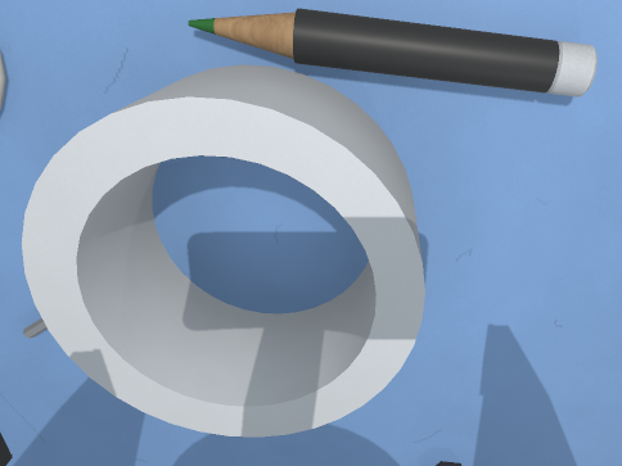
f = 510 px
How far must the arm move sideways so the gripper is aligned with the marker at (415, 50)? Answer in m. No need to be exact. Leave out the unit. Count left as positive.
-0.02
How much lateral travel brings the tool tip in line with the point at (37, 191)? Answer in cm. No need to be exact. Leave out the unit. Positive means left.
7
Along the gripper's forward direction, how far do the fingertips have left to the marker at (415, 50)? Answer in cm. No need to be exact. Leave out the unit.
8
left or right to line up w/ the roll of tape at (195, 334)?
left
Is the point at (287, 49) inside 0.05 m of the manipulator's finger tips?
nope
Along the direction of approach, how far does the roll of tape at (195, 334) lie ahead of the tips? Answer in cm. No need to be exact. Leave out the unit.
8
